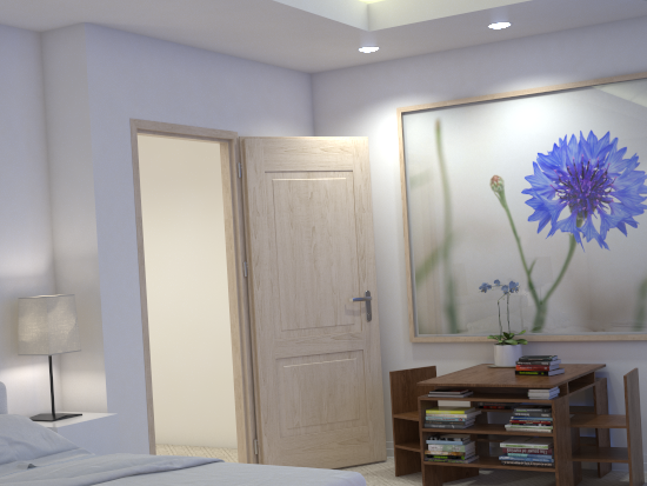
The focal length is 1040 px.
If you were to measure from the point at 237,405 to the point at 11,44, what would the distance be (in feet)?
7.86

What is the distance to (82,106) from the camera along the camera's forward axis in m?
5.08

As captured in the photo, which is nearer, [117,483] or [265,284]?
[117,483]

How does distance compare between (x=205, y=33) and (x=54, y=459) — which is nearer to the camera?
(x=54, y=459)

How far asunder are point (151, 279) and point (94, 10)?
10.1 feet

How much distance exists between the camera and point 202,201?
7340mm

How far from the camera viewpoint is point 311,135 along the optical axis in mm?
6827

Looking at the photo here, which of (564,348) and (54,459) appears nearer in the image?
(54,459)

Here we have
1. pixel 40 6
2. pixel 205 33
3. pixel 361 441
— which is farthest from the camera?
pixel 361 441

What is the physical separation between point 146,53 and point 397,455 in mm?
2661

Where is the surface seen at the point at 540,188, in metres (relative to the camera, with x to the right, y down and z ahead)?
(1.25, -0.31, 6.08)

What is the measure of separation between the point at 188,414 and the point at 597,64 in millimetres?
3685

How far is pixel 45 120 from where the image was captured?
521 cm

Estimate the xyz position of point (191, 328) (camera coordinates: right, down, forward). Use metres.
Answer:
(-0.95, 0.61, 7.41)

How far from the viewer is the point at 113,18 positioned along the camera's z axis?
5.03 m

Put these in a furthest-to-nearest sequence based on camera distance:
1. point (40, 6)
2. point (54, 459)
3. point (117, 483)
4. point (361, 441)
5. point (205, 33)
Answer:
point (361, 441)
point (205, 33)
point (40, 6)
point (54, 459)
point (117, 483)

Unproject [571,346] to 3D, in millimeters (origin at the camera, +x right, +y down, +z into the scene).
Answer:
(1417, 594, 6001)

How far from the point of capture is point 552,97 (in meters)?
6.03

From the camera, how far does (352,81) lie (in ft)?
22.0

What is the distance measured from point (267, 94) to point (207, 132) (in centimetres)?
69

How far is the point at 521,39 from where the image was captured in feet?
20.1

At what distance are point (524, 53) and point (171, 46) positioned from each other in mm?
2049

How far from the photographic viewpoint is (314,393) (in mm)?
6236
